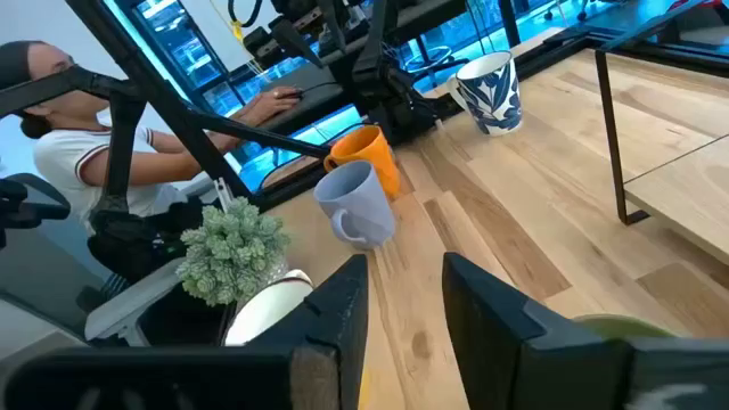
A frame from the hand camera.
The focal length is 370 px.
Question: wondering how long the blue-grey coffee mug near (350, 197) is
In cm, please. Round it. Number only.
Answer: 12

